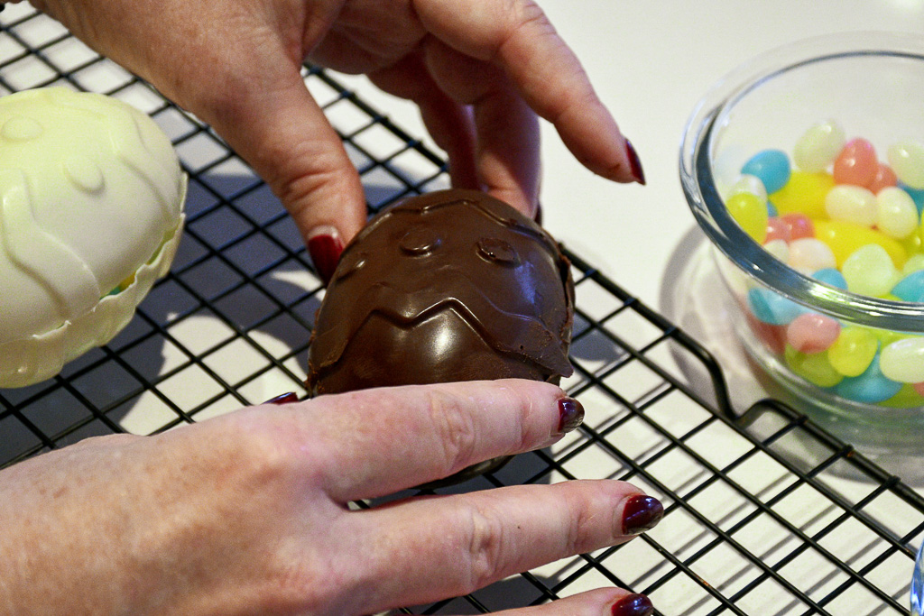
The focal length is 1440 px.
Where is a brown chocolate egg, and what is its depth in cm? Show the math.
Position in the image: (444, 300)
Endpoints: (316, 328), (568, 272)
Size in the image = sqrt((568 - 316)**2 + (328 - 272)**2) = 258 px
Real size ~ 6.4 cm
Distance from the camera = focal length * real size / size in the image = 1440 * 6.4 / 258 = 35.7 cm
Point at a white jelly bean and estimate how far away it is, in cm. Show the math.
Position in the image: (870, 271)
Endpoints: (844, 261), (897, 280)
Size in the image = sqrt((897 - 844)**2 + (280 - 261)**2) = 56 px
Real size ~ 1.6 cm
Distance from the camera = focal length * real size / size in the image = 1440 * 1.6 / 56 = 41.1 cm
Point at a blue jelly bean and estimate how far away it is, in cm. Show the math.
Position in the image: (868, 386)
Endpoints: (835, 390), (900, 383)
Size in the image = sqrt((900 - 835)**2 + (390 - 383)**2) = 65 px
Real size ~ 1.8 cm
Distance from the camera = focal length * real size / size in the image = 1440 * 1.8 / 65 = 39.9 cm
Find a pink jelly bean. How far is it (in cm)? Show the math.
Position in the image: (812, 333)
Endpoints: (786, 336), (840, 328)
Size in the image = sqrt((840 - 786)**2 + (336 - 328)**2) = 55 px
Real size ~ 1.5 cm
Distance from the camera = focal length * real size / size in the image = 1440 * 1.5 / 55 = 39.3 cm
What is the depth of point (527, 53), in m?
0.406
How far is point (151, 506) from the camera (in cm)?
30.1
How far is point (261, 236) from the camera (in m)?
0.452
